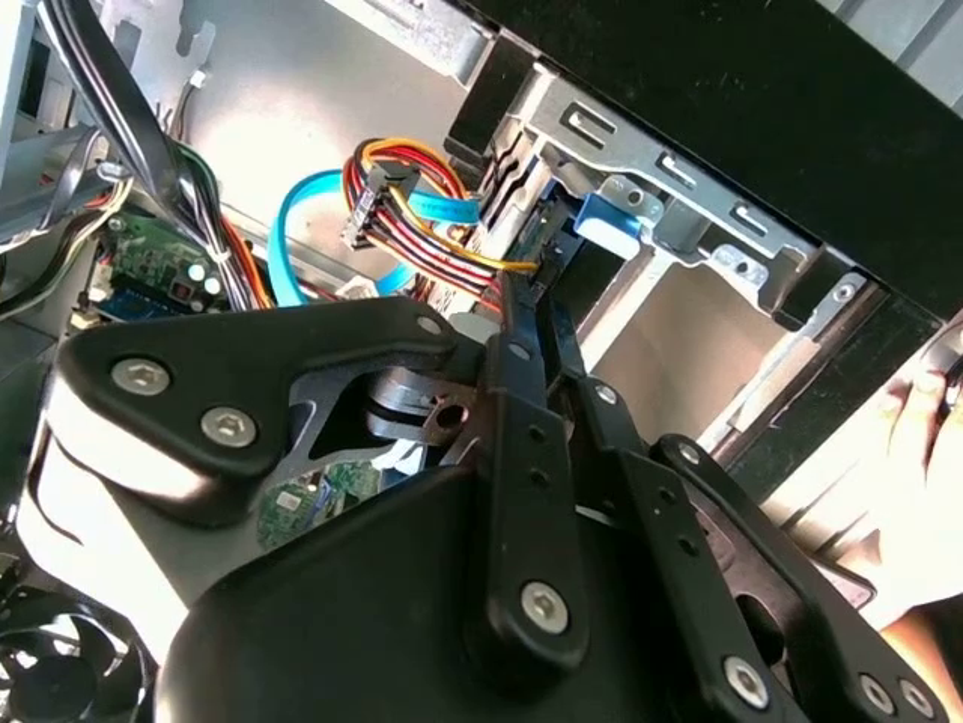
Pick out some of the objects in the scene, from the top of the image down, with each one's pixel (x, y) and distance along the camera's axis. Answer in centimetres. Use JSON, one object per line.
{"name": "black cable bundle", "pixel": [187, 193], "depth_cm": 22.3}
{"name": "multicolored wire bundle", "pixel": [440, 255], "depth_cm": 16.2}
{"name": "green circuit board", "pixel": [148, 258], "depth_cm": 29.7}
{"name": "multicolored wire bundle", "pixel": [236, 264], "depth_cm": 24.4}
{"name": "green circuit board", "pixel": [286, 511], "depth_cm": 37.6}
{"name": "black cooling fan", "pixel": [63, 660], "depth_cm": 31.8}

